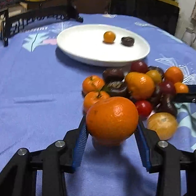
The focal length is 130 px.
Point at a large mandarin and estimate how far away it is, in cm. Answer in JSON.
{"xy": [111, 115], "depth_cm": 9.3}
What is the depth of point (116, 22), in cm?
62.3
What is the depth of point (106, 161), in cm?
13.5
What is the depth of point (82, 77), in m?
0.251
